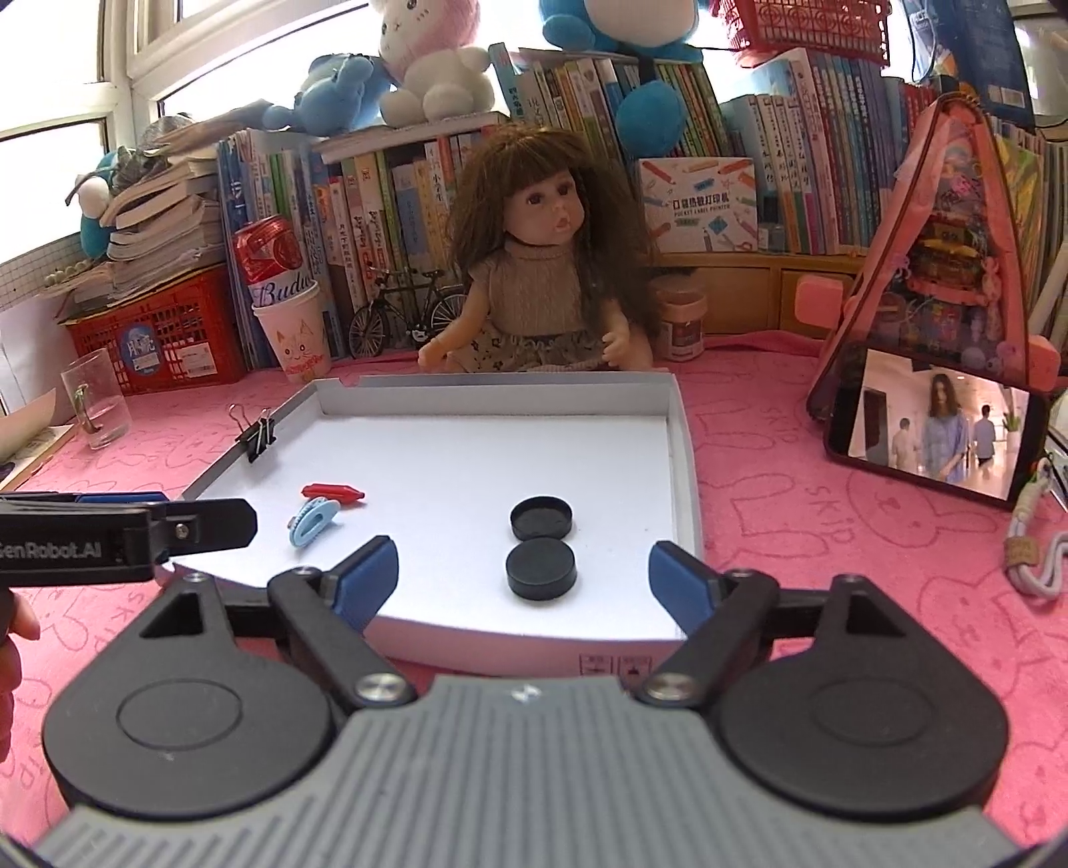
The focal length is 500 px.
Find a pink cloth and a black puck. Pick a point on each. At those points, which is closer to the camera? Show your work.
Pink cloth: at (787, 513), depth ≈ 25.4 cm
Black puck: at (539, 567), depth ≈ 22.9 cm
Depths: 22.9 < 25.4
Closer: black puck
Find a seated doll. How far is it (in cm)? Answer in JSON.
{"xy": [547, 227], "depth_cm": 38.1}
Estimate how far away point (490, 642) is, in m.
0.172
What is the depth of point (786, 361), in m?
0.431
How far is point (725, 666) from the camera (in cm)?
6.1
